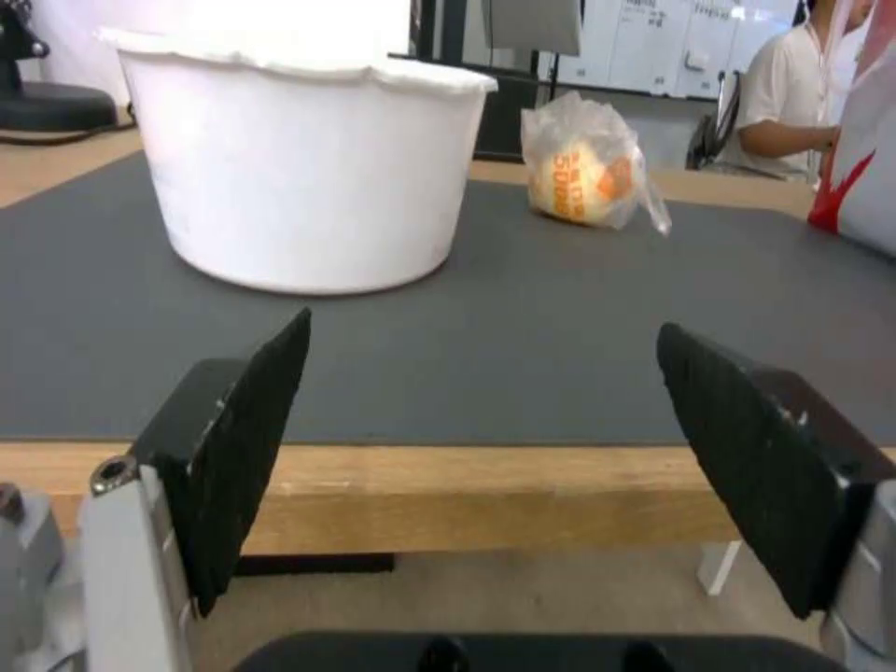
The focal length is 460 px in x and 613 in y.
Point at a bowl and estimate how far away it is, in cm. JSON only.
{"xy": [300, 169], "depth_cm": 22.8}
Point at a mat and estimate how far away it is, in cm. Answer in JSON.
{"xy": [522, 344], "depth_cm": 25.0}
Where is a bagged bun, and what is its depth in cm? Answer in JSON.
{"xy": [584, 169], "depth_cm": 40.6}
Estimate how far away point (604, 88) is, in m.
2.770
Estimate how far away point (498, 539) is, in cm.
17.3
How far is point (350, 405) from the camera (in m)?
0.191
